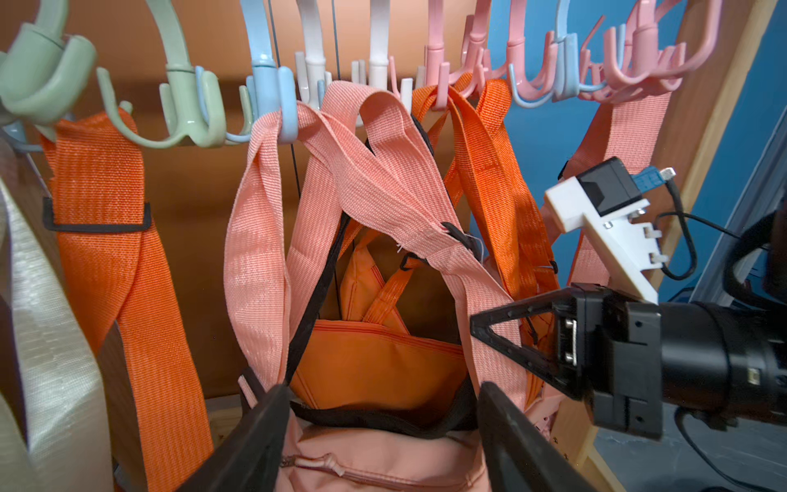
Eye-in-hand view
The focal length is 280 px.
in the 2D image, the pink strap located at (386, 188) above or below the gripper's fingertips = above
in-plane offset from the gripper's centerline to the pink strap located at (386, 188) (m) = right: 0.001 / up: 0.035
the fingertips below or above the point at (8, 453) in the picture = above
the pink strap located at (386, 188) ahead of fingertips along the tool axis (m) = 0.115
